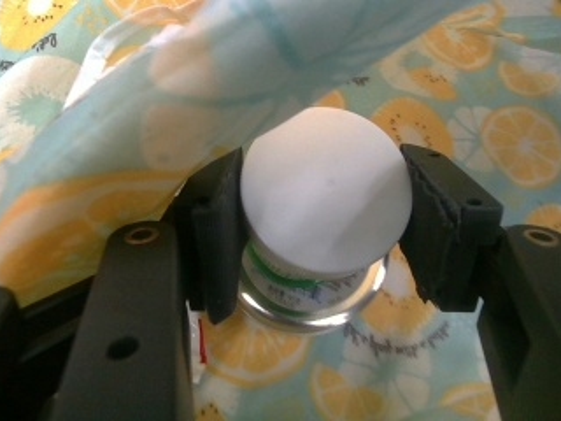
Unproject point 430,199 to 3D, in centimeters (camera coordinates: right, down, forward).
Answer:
(3.2, -0.2, 8.0)

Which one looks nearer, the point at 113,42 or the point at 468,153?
the point at 113,42

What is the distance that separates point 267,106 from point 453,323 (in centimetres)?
13.8

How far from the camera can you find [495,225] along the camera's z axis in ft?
0.234

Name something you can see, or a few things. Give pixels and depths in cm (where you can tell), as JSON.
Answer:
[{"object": "small clear bottle", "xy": [321, 264]}, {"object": "white cap", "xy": [326, 197], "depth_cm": 8.2}]

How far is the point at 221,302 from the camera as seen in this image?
3.20 inches

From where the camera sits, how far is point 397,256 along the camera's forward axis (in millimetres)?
174

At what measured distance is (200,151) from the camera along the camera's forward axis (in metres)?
0.076

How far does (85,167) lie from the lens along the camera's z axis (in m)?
0.064

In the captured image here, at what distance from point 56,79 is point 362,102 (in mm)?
142

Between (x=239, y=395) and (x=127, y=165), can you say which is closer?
(x=127, y=165)

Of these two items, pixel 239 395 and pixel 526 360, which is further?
pixel 239 395

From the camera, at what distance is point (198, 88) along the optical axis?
7.0cm

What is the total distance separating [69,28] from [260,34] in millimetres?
137

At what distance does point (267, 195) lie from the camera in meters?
0.082

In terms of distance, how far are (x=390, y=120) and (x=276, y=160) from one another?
13.3cm

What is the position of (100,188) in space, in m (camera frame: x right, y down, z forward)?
(-0.032, -0.004, 0.068)

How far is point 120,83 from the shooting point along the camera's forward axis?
0.204ft
